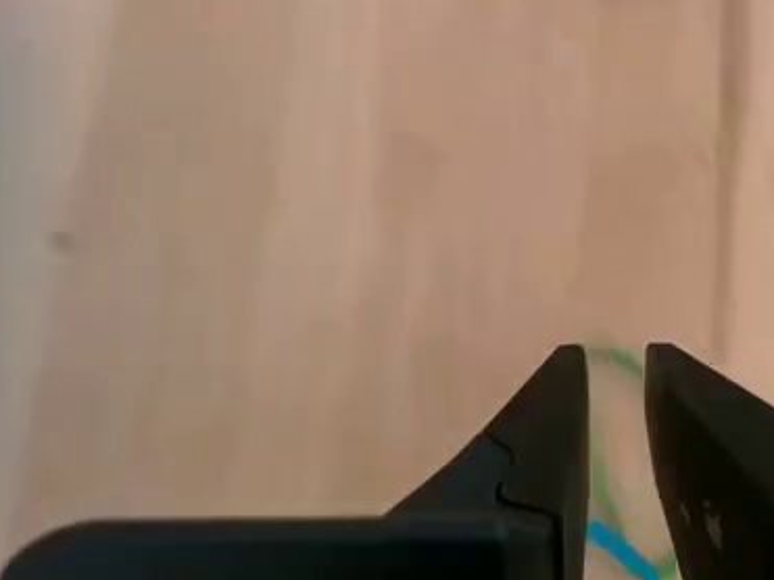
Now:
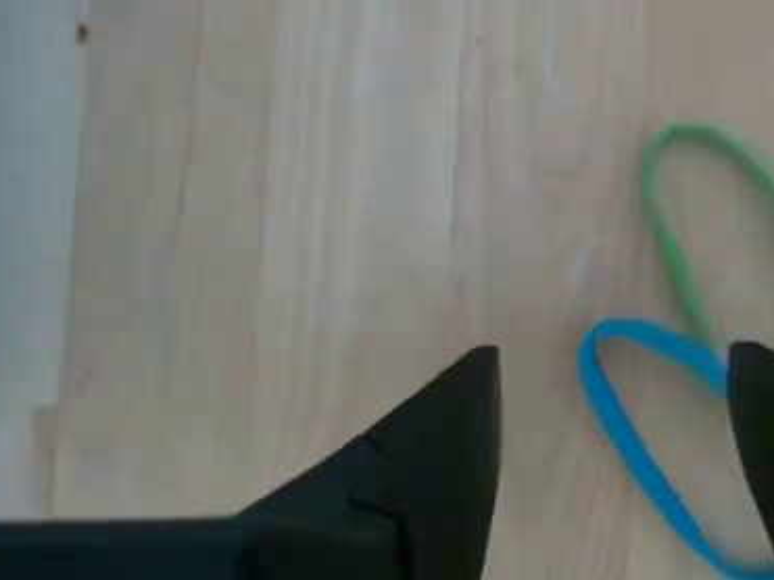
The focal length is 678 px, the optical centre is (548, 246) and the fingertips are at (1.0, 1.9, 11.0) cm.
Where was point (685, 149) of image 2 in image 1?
[597, 363]
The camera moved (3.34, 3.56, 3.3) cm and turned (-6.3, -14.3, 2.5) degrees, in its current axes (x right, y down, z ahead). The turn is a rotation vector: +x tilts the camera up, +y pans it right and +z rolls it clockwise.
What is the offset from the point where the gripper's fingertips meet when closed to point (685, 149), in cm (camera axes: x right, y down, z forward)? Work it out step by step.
In image 1: (597, 363)
Lens distortion: small
With the camera's turn undone = (597, 363) rotated by (6.3, 14.3, -2.5) degrees = (776, 285)
Parallax in y = 285 − 149 = 136 px
Pixels from centre = 285 − 246 = 39 px
Depth = (focal length × move down − pixels from centre × move ahead) ÷ parallax = (678 × 3.56 − 39 × 3.3) ÷ 136 = (2413.68 − 128.7) ÷ 136 = 2284.98 ÷ 136 = 16.8 cm
Right of the camera = (x − centre x) × depth ÷ focal length = (685 − 548) × 16.8 ÷ 678 = 3.4 cm
Down from the camera = (y − centre y) × depth ÷ focal length = (149 − 246) × 16.8 ÷ 678 = -2.4 cm
Offset = (right, down, depth) − fingertips = (3.4, -2.4, 16.8) − (1.0, 1.9, 11.0) = (2.4, -4.3, 5.8) cm
If I closed now, would that point be between the fingertips? no
